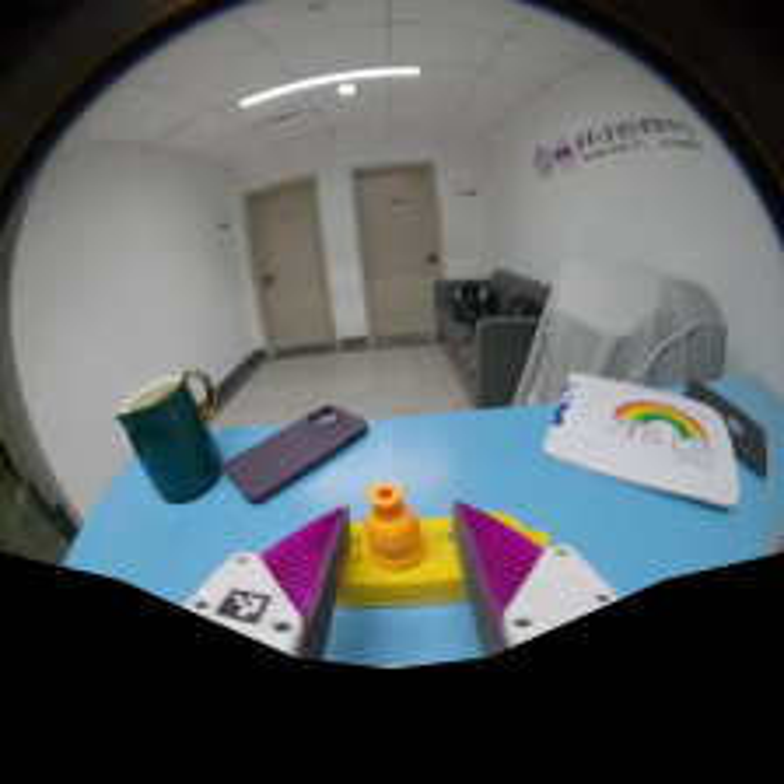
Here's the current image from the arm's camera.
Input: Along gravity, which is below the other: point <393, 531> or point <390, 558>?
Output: point <390, 558>
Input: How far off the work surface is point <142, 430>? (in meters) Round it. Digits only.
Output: 0.09
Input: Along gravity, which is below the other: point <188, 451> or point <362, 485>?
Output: point <362, 485>
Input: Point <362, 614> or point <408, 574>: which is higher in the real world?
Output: point <408, 574>
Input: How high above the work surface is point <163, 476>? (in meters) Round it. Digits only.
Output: 0.04
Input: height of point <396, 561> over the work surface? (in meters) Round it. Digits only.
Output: 0.04
